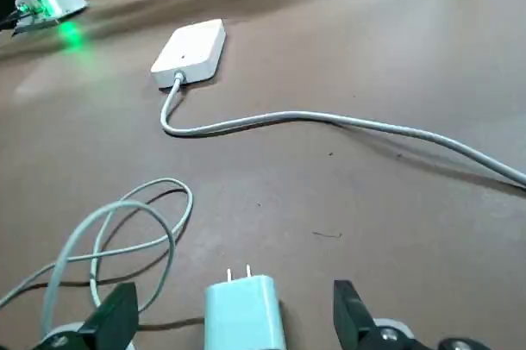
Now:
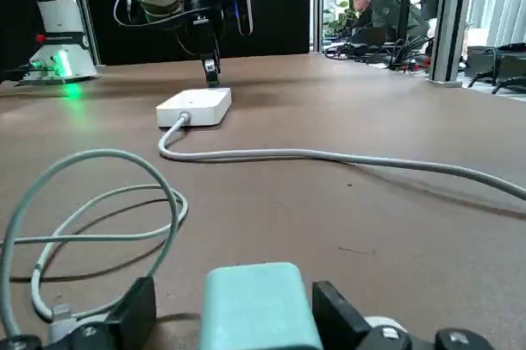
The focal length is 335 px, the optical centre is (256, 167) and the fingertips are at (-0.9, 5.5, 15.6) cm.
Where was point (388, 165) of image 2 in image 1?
[369, 127]
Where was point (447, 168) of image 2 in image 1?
[422, 134]
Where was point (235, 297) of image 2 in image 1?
[225, 310]
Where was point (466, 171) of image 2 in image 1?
[435, 139]
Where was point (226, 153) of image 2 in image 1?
[221, 124]
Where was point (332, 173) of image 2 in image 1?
[317, 138]
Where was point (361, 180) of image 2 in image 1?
[343, 145]
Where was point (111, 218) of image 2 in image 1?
[131, 220]
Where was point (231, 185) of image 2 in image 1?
[228, 165]
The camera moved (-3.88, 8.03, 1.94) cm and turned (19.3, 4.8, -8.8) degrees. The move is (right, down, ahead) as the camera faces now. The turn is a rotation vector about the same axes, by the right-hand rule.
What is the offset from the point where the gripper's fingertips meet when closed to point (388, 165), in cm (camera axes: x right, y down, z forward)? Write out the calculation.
Match in image 1: (369, 127)
Lens distortion: small
Without the rotation = (369, 127) rotated by (-19.3, -4.8, 8.8) degrees = (337, 256)
Parallax in y = 256 - 165 = 91 px
Pixels from centre = 256 - 167 = 89 px
Depth = (focal length * move down - pixels from centre * move ahead) / parallax = (335 * 8.03 - 89 * 1.94) / 91 = (2690.05 - 172.66) / 91 = 2517.39 / 91 = 27.7 cm
Right of the camera = (x - centre x) * depth / focal length = (388 - 256) * 27.7 / 335 = 10.9 cm
Down from the camera = (y - centre y) * depth / focal length = (165 - 167) * 27.7 / 335 = -0.2 cm
From the fingertips = (right, down, depth) - fingertips = (10.9, -0.2, 27.7) - (-0.9, 5.5, 15.6) = (11.8, -5.7, 12.1) cm
Between the fingers? no
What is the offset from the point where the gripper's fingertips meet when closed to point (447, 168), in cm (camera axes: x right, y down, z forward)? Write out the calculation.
Match in image 1: (422, 134)
Lens distortion: small
Without the rotation = (422, 134) rotated by (-19.3, -4.8, 8.8) degrees = (388, 271)
Parallax in y = 271 - 168 = 103 px
Pixels from centre = 271 - 167 = 104 px
Depth = (focal length * move down - pixels from centre * move ahead) / parallax = (335 * 8.03 - 104 * 1.94) / 103 = (2690.05 - 201.76) / 103 = 2488.29 / 103 = 24.2 cm
Right of the camera = (x - centre x) * depth / focal length = (447 - 256) * 24.2 / 335 = 13.8 cm
Down from the camera = (y - centre y) * depth / focal length = (168 - 167) * 24.2 / 335 = 0.1 cm
From the fingertips = (right, down, depth) - fingertips = (13.8, 0.1, 24.2) - (-0.9, 5.5, 15.6) = (14.7, -5.4, 8.6) cm
Between the fingers? no
